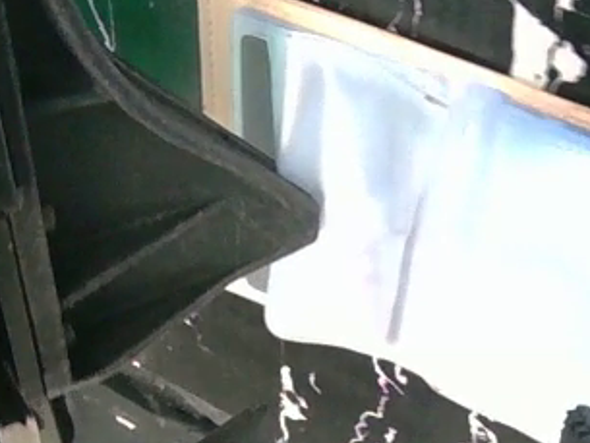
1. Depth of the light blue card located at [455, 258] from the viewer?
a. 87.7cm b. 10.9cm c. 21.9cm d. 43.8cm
c
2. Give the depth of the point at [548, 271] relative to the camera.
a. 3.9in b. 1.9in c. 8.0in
c
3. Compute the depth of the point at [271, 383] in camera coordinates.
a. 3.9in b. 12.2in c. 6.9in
b
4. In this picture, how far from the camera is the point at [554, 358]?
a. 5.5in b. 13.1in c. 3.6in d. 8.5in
d
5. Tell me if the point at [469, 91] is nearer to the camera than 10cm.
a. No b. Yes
a
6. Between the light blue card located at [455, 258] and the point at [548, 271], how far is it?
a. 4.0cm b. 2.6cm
b
